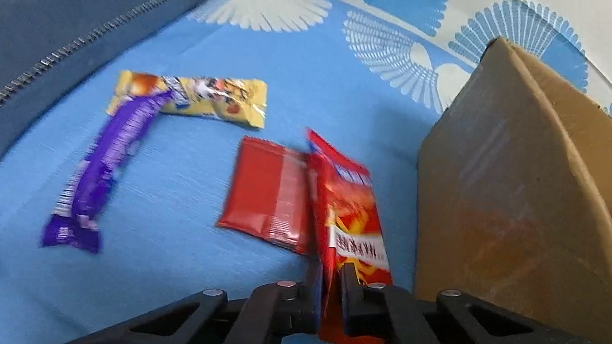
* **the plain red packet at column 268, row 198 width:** 5.0cm
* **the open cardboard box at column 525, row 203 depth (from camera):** 13.0cm
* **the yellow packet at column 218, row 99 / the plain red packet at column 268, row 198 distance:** 8.5cm
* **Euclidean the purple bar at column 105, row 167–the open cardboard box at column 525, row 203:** 20.9cm
